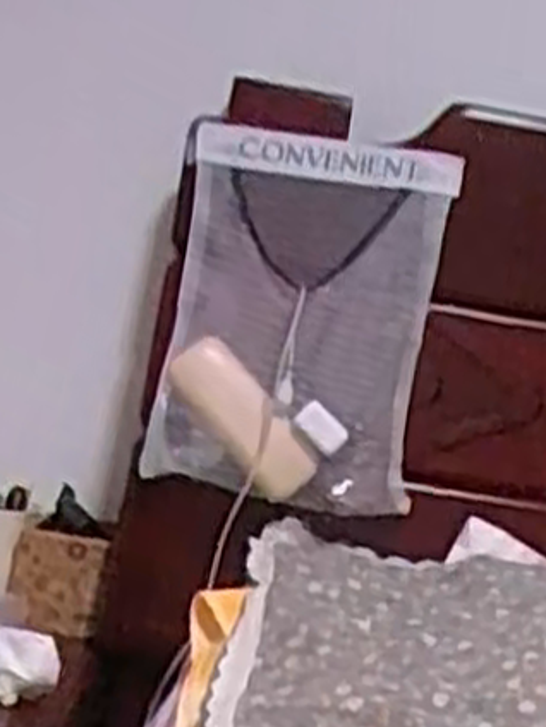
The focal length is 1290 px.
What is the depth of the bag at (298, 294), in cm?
123.7
